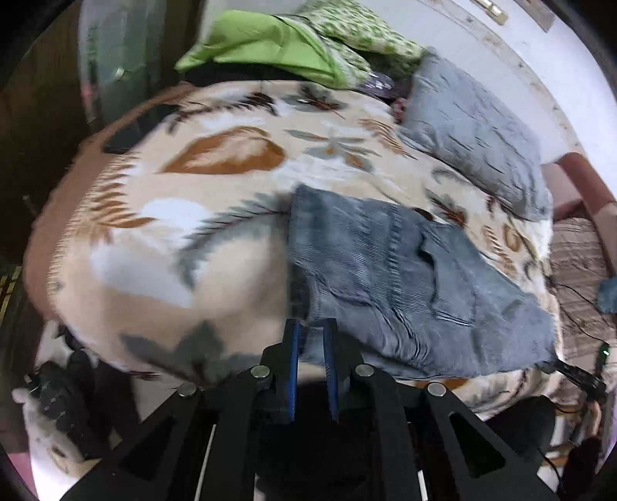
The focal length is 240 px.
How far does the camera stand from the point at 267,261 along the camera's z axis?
8.42 inches

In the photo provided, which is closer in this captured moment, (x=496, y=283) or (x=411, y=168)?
(x=496, y=283)

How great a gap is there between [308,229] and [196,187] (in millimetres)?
133

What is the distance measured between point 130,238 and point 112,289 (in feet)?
0.168

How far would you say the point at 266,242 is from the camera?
0.222 m

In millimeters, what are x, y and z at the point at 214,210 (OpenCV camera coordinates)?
(-93, -55, 219)

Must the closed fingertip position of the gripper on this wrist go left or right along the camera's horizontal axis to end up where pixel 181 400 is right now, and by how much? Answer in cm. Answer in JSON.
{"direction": "left", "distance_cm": 4.1}

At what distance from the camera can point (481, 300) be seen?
11.22 inches

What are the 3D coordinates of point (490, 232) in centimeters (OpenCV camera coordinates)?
(44.8, -8.1, 45.0)

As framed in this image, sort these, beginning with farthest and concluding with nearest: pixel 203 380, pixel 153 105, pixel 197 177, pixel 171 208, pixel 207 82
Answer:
pixel 207 82 > pixel 153 105 > pixel 197 177 > pixel 171 208 > pixel 203 380

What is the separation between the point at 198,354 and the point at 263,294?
0.078 metres

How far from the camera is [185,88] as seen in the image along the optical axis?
31.8cm

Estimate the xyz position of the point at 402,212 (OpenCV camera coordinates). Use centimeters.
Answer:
(10.5, -5.9, 24.4)

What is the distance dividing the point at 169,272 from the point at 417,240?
248 millimetres

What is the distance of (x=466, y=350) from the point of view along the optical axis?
0.710ft

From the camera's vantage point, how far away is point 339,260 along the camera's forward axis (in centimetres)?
19.6

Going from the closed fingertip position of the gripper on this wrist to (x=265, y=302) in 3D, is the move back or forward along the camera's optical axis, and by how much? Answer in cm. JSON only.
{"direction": "forward", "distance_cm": 6.8}

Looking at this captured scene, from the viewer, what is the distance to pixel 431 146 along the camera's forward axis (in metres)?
0.491

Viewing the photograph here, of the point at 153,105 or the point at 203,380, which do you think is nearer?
the point at 203,380

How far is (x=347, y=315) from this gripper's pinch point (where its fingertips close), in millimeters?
54

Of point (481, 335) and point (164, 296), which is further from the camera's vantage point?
point (481, 335)

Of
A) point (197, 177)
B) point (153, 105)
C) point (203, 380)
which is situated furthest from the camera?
point (153, 105)

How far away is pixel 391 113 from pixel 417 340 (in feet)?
2.060

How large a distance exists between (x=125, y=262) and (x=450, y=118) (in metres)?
0.713

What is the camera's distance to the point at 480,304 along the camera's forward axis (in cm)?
27.7

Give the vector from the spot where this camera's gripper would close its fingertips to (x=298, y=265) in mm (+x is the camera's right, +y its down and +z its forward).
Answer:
(-7, -35, 58)

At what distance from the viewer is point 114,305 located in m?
0.158
